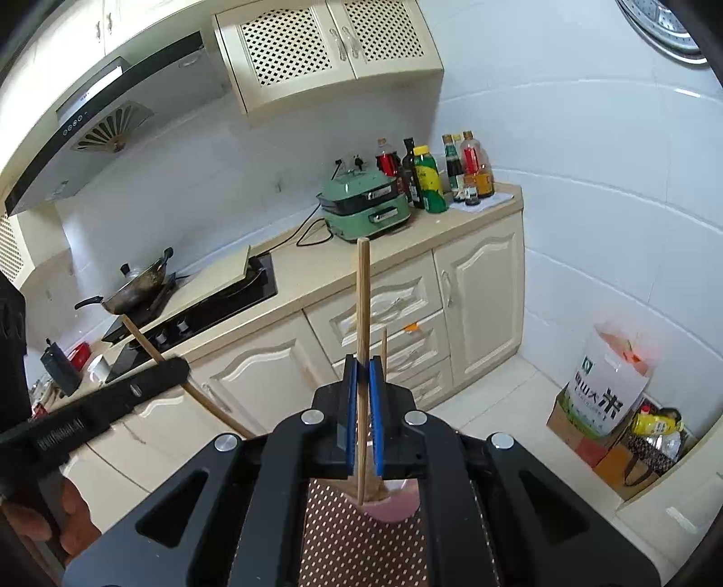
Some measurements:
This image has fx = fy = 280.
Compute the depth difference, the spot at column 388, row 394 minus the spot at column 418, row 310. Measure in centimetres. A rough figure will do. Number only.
-75
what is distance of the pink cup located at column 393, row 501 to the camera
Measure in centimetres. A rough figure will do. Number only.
22
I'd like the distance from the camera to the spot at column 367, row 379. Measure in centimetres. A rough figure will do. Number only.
12
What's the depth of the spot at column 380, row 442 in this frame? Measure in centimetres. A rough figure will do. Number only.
7
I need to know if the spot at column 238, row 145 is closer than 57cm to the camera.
no
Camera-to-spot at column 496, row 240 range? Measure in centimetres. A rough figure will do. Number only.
84
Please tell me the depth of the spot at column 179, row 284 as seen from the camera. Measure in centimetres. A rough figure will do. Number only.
92
